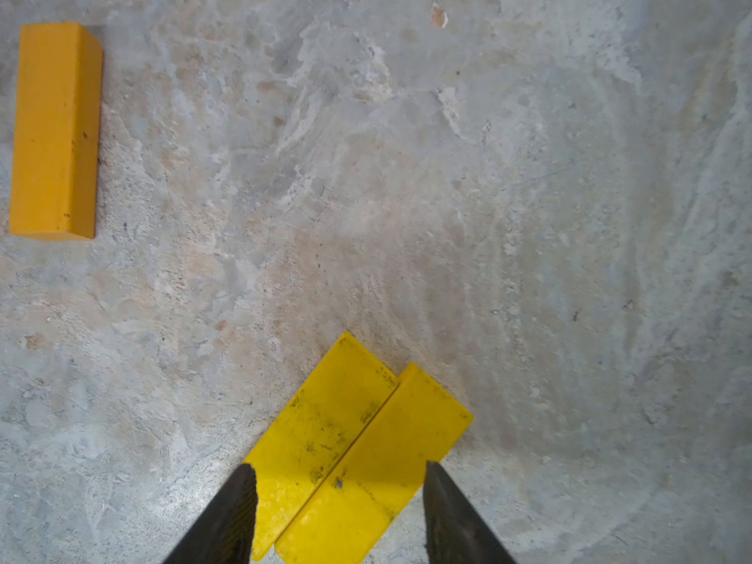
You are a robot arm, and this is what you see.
(1) In the real world, how long is the yellow block near 54,174? Round it.
Solution: 9 cm
